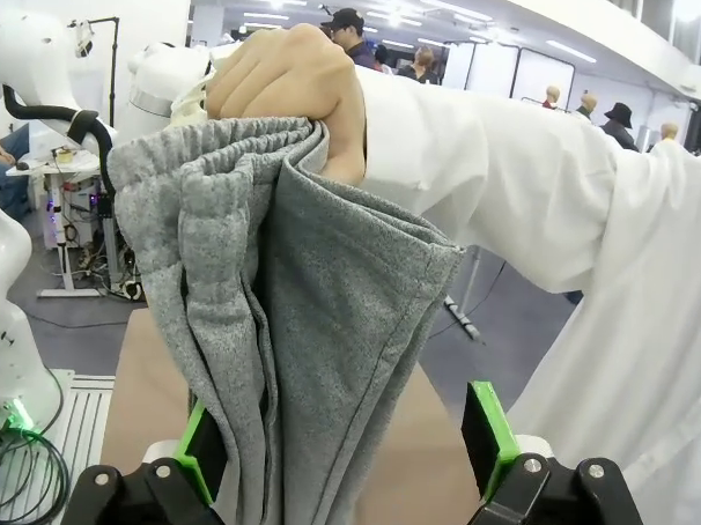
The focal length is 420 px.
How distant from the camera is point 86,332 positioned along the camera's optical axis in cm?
193.0

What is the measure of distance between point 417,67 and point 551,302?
271.7cm

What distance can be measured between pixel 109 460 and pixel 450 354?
76.81 inches

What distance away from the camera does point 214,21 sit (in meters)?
6.115

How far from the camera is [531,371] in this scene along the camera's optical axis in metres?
2.141

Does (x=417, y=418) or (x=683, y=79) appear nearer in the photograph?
(x=417, y=418)

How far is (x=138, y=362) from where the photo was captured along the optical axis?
0.708 metres

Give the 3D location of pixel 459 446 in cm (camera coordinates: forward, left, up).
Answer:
(63.5, -18.1, -30.6)

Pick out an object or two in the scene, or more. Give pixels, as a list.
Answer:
- pants [287, 334]

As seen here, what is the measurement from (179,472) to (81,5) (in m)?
4.234

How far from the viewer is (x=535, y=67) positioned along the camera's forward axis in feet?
15.184

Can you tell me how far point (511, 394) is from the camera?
6.471 feet

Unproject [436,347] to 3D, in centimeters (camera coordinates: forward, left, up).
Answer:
(227.3, -48.0, -47.2)

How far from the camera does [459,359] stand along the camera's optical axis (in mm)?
2189

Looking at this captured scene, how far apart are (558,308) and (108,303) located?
9.980ft

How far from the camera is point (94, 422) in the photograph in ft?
2.296

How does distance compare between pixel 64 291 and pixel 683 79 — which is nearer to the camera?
pixel 64 291
